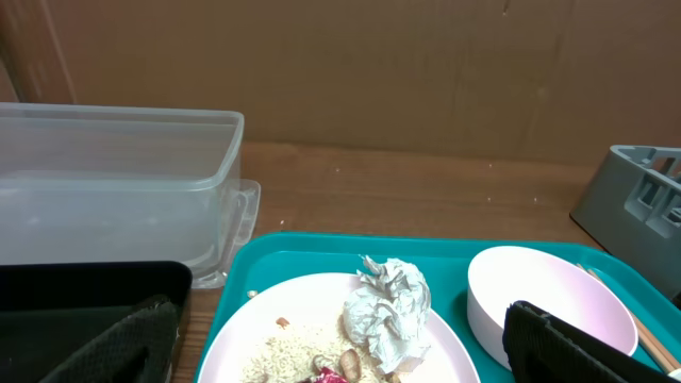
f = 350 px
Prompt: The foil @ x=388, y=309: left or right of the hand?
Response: right

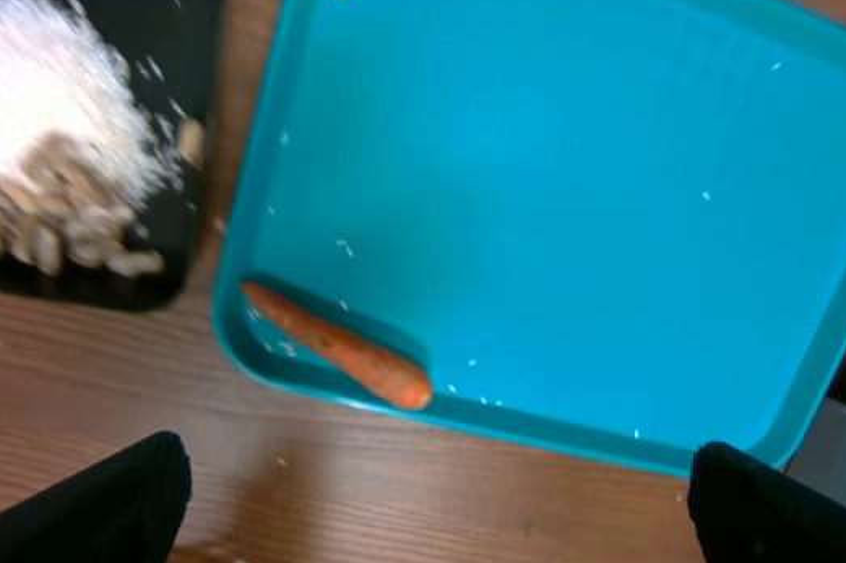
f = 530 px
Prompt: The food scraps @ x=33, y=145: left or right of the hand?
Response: left

